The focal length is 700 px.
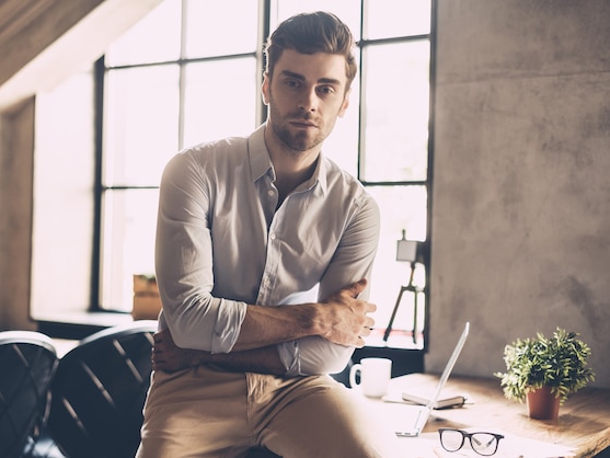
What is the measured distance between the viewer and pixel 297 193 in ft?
6.36

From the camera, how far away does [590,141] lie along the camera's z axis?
315cm

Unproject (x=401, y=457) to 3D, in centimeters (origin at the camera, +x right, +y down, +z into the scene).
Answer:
(22, 52, 160)

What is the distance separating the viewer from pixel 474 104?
3.42 metres

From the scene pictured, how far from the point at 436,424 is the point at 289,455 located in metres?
0.76

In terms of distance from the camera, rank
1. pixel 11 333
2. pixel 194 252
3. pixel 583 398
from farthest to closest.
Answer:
pixel 583 398, pixel 11 333, pixel 194 252

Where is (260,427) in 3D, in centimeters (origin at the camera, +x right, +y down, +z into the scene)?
(-11, 49, 173)

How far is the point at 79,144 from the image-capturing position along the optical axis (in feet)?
16.7

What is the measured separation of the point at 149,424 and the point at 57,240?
347 centimetres

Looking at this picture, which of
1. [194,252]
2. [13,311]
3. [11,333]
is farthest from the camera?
[13,311]

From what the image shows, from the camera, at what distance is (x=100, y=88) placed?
518 cm

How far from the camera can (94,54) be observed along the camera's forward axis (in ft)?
15.4

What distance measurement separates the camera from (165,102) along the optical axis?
4948 millimetres

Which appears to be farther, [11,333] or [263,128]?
[11,333]

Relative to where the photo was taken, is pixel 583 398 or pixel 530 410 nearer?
pixel 530 410

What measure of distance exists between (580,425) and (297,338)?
1.11 meters

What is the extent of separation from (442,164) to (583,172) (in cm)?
65

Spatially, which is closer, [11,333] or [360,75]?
[11,333]

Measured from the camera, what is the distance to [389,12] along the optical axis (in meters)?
4.12

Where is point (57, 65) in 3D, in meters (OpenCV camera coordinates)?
(-1.63, -1.08, 4.63)

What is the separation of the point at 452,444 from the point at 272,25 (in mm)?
3243

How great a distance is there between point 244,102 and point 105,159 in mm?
1248

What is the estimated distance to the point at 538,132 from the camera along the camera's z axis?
3267 mm
